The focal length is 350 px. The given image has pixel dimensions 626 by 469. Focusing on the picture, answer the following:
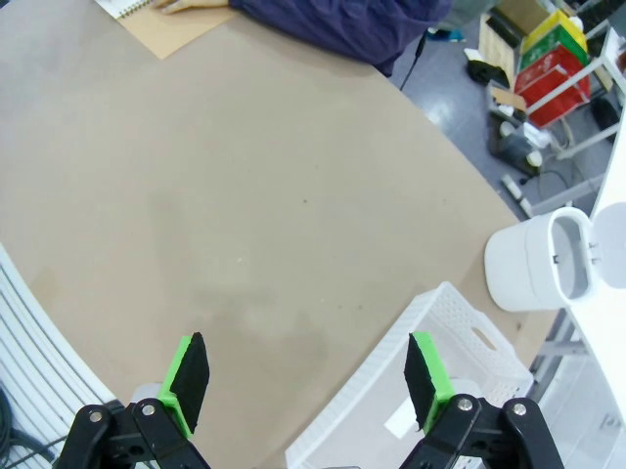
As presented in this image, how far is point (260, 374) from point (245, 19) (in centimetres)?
52.7

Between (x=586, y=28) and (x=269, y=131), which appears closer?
(x=269, y=131)

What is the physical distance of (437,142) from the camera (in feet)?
1.720

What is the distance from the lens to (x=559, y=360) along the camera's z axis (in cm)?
149.9

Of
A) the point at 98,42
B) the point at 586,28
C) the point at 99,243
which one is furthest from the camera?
the point at 586,28

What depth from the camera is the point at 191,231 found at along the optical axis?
41.0cm

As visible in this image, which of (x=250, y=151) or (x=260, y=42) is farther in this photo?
(x=260, y=42)

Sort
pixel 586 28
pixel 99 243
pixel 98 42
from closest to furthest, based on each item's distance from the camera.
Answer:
1. pixel 99 243
2. pixel 98 42
3. pixel 586 28

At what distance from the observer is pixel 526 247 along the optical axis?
1.337ft

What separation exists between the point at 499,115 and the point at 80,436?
2.044m

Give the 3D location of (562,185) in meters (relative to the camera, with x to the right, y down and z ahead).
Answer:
(1.478, -0.337, 1.739)

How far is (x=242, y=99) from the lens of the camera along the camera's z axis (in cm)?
46.0

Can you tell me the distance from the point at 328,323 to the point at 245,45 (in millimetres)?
421

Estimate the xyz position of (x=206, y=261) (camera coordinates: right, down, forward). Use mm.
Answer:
(-127, 23, 408)

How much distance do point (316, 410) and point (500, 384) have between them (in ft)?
0.894

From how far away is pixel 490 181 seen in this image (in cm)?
161.6

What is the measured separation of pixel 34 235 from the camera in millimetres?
357

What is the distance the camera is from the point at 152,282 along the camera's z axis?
387 millimetres

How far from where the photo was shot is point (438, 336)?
0.455 meters

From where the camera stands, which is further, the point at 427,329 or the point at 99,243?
the point at 427,329

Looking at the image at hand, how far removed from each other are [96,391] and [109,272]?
0.238 m

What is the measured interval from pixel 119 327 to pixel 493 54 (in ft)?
7.740

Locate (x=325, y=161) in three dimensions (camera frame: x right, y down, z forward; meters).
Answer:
(0.014, -0.107, 0.470)
